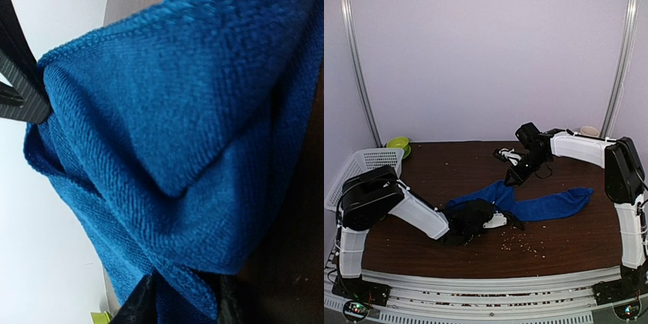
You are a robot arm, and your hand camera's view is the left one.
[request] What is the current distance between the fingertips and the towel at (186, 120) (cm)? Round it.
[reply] 7
